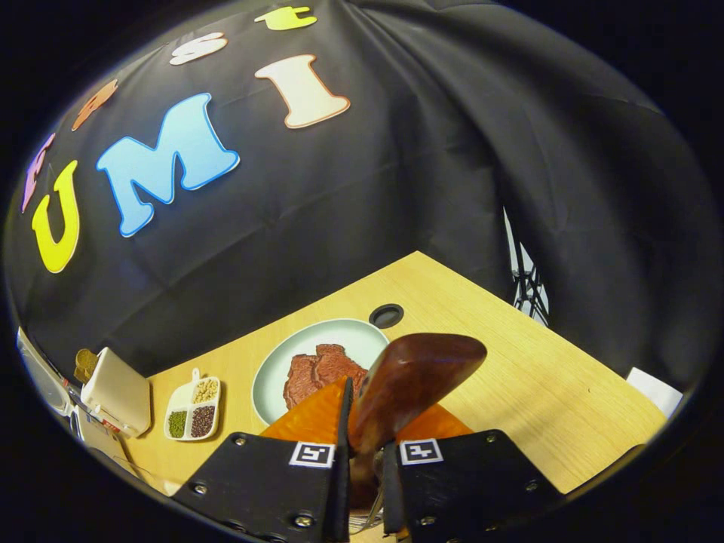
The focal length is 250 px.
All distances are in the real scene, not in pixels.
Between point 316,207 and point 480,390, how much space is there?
1.598 ft

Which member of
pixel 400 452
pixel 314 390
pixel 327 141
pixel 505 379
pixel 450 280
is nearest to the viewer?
pixel 400 452

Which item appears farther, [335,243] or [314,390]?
[335,243]

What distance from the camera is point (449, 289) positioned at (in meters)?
0.350

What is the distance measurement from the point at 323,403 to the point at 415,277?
33.7cm

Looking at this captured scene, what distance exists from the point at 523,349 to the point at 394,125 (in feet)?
1.943

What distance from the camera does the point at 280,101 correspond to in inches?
16.32

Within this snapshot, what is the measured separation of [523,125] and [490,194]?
23.3 cm

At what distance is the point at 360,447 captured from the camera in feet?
0.251

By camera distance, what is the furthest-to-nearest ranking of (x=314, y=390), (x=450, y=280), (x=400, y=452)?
(x=450, y=280) → (x=314, y=390) → (x=400, y=452)

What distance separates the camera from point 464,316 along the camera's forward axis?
0.288 metres

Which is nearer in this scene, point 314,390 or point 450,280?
point 314,390

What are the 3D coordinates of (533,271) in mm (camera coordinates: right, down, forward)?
(542, -5, 632)

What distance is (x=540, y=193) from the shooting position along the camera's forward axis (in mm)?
392

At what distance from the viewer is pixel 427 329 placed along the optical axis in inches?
11.59

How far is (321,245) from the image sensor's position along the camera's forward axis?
541 millimetres

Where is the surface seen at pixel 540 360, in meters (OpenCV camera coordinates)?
(0.181, 0.101, 0.182)

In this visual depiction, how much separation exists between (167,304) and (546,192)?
913 mm

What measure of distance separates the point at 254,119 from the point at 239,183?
0.601 ft

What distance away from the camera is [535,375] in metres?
0.172

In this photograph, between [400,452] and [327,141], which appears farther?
[327,141]

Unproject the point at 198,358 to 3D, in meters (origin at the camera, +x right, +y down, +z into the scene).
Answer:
(-0.367, 0.218, 0.422)

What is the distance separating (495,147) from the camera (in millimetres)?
422
